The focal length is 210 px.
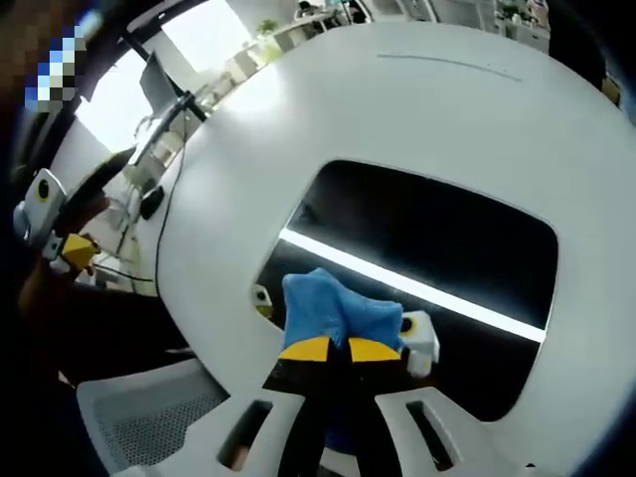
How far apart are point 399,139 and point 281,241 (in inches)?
6.09

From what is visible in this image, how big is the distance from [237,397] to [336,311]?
0.229ft

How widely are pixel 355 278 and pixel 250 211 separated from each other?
0.462ft

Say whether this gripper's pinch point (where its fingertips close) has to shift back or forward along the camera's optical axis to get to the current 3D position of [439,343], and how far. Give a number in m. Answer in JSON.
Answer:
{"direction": "back", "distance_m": 0.020}

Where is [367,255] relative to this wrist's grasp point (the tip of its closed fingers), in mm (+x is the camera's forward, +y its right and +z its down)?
(21, 16, -46)

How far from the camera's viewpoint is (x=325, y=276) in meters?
0.124

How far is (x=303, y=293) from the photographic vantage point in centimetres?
12.1

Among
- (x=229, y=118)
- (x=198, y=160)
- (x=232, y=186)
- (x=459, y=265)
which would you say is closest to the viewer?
(x=459, y=265)

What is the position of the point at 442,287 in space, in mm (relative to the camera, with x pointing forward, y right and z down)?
(121, 75, 29)

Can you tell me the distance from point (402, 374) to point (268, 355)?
0.117m

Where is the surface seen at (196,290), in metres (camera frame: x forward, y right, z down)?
(0.205, -0.155, 0.055)

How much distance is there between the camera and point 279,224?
0.195 m

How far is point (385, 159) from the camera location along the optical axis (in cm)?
18.3

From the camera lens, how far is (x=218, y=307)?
0.184 m

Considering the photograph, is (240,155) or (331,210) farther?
(240,155)

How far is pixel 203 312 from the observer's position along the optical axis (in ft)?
0.622

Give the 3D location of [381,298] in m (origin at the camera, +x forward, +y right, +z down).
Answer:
(0.134, 0.035, 0.037)

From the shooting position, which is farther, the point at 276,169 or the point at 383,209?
the point at 276,169

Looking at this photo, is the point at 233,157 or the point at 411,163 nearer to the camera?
the point at 411,163

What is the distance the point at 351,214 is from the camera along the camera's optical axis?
0.167 metres

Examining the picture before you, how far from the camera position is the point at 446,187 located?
0.146 m

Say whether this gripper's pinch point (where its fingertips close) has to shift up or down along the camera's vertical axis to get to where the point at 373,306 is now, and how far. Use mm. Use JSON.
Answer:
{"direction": "up", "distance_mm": 20}

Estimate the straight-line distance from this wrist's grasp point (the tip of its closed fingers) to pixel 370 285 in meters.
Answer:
0.033

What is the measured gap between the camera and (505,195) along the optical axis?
0.420 ft

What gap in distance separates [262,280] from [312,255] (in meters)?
0.050

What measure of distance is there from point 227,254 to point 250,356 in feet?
0.356

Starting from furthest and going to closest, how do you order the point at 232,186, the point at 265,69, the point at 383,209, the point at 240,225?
1. the point at 265,69
2. the point at 232,186
3. the point at 240,225
4. the point at 383,209
